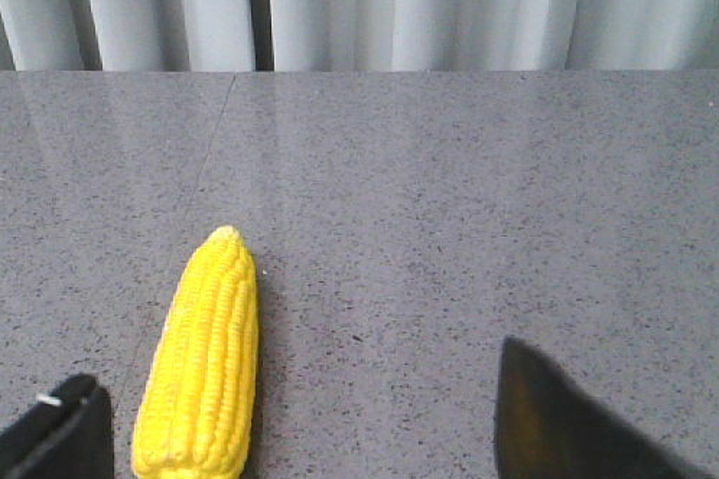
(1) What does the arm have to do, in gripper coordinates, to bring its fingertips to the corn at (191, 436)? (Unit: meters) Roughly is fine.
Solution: left by 0.05, down by 0.12 and forward by 0.15
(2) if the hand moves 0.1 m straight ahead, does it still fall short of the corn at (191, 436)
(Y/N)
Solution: Y
